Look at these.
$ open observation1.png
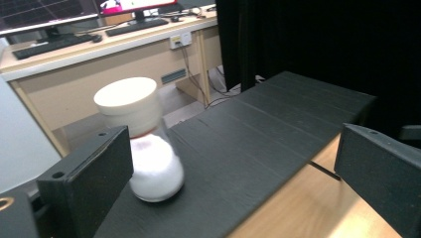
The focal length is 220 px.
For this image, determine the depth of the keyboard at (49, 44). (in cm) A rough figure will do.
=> 140cm.
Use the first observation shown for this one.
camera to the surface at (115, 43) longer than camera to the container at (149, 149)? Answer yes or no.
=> Yes.
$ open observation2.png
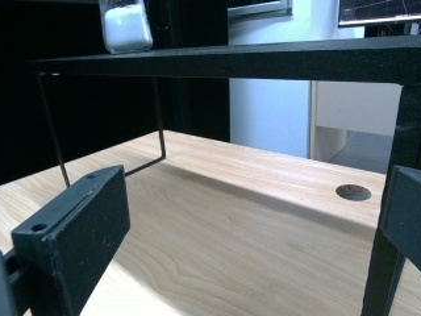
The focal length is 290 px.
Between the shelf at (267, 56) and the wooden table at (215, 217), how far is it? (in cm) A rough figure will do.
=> 22cm.
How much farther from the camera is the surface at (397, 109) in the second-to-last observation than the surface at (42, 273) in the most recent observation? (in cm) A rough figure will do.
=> 83cm.
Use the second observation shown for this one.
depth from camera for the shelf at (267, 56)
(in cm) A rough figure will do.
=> 13cm.
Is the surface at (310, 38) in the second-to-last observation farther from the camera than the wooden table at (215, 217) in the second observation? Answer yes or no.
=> Yes.
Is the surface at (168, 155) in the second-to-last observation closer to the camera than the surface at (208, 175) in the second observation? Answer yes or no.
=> Yes.
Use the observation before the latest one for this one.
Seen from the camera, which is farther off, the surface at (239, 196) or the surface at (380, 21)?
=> The surface at (380, 21).
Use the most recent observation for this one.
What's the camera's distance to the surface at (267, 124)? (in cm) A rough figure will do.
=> 192cm.
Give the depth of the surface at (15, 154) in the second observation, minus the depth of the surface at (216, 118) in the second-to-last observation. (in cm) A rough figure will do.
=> 40cm.
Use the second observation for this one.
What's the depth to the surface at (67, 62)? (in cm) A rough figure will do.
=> 28cm.
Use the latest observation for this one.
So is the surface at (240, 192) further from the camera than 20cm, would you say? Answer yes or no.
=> Yes.
